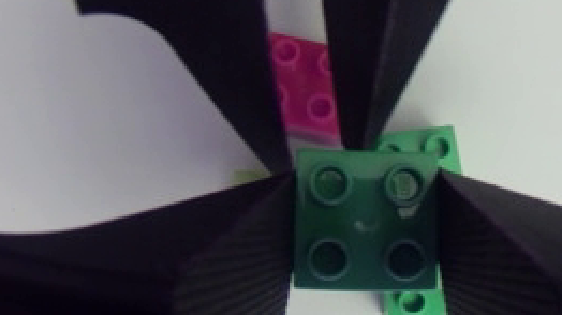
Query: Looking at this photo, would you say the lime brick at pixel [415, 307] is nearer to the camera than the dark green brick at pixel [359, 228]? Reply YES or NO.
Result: NO
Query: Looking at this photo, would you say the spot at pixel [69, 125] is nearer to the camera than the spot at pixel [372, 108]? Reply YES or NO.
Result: NO
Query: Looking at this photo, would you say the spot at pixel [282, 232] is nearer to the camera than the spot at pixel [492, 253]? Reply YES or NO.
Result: NO
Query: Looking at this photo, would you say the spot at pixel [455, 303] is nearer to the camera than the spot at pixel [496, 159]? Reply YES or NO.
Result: YES
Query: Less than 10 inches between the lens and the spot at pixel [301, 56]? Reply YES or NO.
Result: YES
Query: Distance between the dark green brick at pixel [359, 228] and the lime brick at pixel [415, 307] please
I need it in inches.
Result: 2.5
